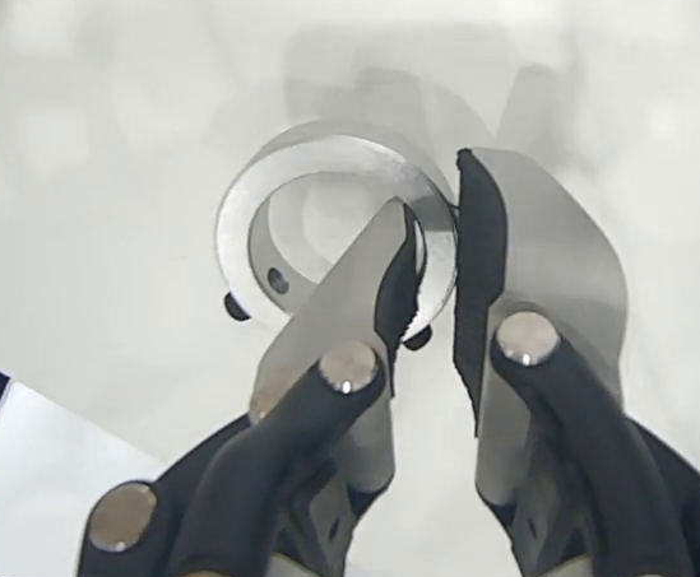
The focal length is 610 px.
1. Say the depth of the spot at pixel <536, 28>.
127 mm
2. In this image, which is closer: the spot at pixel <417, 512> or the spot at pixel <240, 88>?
the spot at pixel <240, 88>
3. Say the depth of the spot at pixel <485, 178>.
109 mm
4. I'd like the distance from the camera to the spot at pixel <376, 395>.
86 mm
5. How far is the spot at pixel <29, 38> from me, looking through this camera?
156 mm
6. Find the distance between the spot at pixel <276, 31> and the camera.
141 mm
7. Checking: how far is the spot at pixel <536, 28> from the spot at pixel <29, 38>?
124 mm
